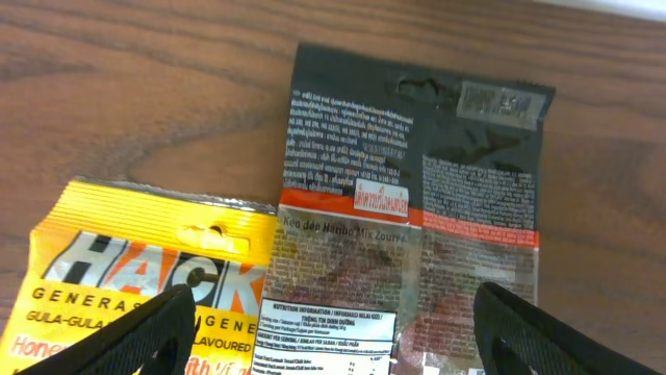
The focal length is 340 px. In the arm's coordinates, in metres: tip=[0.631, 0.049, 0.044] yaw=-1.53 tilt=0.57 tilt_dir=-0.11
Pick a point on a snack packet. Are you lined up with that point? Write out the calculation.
Snack packet: at (408, 224)
Where the gripper would land: (321, 291)
Offset right in the image: about 0.035 m
Offset up in the image: about 0.026 m
Image right, in the arm's axes = (cos(yaw), sin(yaw)) = (cos(-1.53), sin(-1.53)) = (0.041, -0.999)
Image up, in the arm's axes = (-sin(yaw), cos(yaw)) = (0.999, 0.041)
Move = offset right * image right + offset up * image up = 0.035 * (0.041, -0.999) + 0.026 * (0.999, 0.041) = (0.027, -0.034) m
New position = tip + move = (0.631, 0.049) + (0.027, -0.034) = (0.658, 0.015) m
Distance to move = sqrt(0.027^2 + (-0.034)^2) = 0.043 m
Lined up (within 0.02 m)? 0.043 >= 0.02, so no
